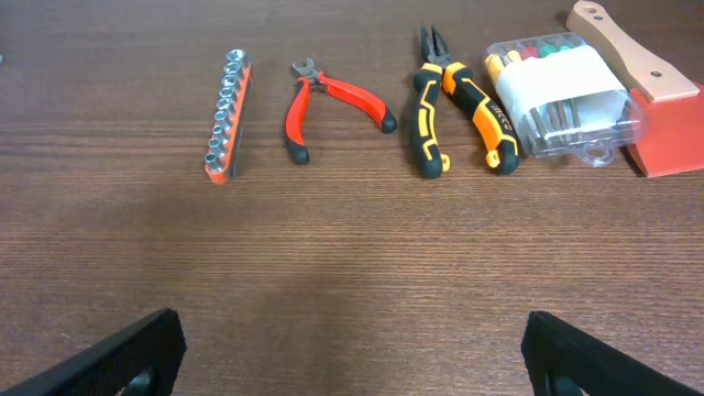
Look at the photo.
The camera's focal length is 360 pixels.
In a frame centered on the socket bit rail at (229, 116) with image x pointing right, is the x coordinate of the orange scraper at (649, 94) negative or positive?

positive

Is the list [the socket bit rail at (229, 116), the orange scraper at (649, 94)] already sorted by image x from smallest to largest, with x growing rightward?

yes

